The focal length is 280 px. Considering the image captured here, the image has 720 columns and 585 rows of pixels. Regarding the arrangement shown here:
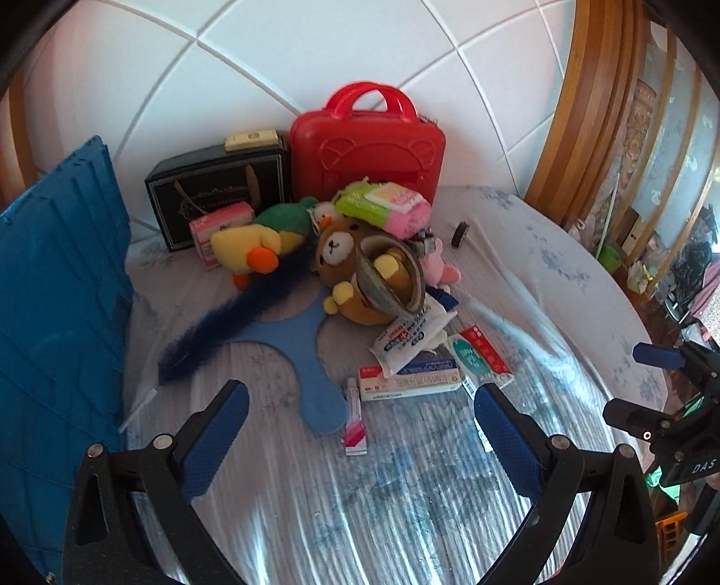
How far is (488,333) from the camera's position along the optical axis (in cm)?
42.2

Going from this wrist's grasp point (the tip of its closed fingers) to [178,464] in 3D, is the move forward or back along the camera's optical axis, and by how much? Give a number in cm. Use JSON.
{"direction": "back", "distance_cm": 7.3}

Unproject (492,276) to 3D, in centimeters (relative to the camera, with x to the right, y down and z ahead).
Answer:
(27.2, -5.6, 51.2)

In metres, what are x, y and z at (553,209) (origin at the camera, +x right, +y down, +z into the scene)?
(0.782, -0.379, 0.859)

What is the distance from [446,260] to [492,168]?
0.54 m

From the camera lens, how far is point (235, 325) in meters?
0.38

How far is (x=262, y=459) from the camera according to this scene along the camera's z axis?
0.897 feet

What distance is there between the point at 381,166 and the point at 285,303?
299mm

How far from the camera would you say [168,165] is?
1.284 ft

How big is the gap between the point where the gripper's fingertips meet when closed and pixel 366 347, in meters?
0.26

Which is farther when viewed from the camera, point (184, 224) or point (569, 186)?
point (569, 186)

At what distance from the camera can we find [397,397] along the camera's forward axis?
1.095 feet

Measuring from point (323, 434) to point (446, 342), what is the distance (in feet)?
0.69

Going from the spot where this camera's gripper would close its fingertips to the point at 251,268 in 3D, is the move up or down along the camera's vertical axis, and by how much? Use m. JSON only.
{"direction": "up", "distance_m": 0.086}

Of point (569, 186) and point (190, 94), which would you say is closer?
point (190, 94)

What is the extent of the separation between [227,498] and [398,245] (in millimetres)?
372

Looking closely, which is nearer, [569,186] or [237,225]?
[237,225]

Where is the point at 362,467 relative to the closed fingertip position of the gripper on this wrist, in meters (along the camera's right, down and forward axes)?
(0.005, 0.154, 0.150)

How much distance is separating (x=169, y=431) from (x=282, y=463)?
0.16 meters

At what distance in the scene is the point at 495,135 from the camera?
26.94 inches

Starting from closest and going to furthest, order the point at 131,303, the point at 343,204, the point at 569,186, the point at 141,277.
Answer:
the point at 343,204 → the point at 131,303 → the point at 141,277 → the point at 569,186

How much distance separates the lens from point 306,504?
9.66 inches

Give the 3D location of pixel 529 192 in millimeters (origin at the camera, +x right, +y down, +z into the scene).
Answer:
(645, -418, 832)

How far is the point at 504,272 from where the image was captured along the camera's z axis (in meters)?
0.52

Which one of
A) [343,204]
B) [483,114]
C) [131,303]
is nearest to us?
[343,204]

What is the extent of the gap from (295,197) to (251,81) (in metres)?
0.28

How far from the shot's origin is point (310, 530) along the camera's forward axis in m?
0.22
